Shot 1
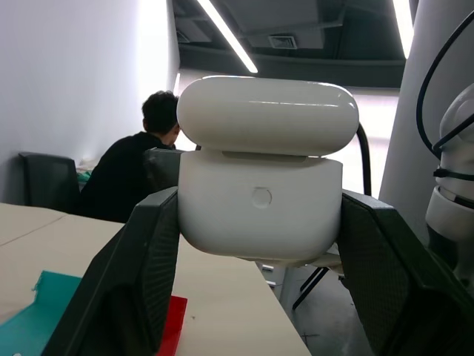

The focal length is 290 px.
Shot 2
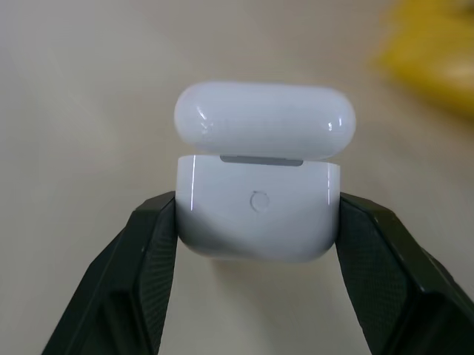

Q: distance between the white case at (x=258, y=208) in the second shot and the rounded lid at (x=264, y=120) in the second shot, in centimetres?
2.5cm
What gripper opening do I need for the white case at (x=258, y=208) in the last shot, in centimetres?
4.9cm
